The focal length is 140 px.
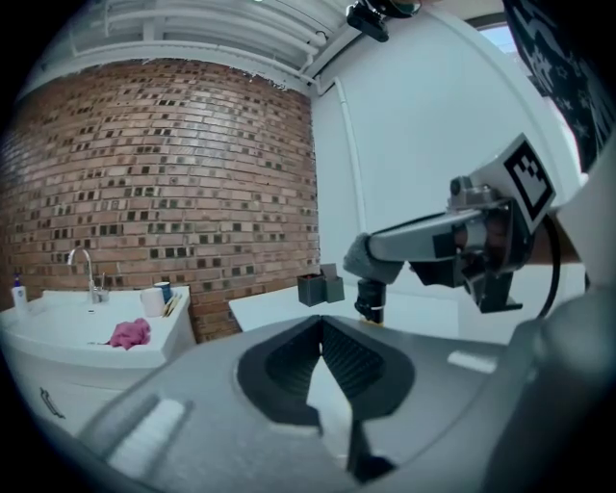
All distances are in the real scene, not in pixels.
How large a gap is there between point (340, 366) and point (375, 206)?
748 mm

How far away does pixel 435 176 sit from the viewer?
46.8 centimetres

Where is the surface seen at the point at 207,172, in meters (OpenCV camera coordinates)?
(-0.560, -0.378, 0.619)

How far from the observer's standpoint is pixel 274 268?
2.786 feet

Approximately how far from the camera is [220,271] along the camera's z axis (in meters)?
0.665

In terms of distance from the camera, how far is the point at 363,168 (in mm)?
742

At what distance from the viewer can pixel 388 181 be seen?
2.098 feet

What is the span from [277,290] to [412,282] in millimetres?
730

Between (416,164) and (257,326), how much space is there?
0.898 m

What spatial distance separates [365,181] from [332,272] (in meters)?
0.525

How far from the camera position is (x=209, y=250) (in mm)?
635

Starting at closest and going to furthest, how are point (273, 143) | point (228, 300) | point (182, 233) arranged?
point (182, 233) → point (228, 300) → point (273, 143)

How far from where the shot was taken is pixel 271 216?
848mm

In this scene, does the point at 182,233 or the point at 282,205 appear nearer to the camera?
the point at 182,233

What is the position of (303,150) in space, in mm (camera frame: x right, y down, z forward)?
(-77, -719, 997)

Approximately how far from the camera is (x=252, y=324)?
1.355ft

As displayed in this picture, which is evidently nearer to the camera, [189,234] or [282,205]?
[189,234]

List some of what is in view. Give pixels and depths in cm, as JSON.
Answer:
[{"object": "black cap", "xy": [371, 300], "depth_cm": 13.7}]
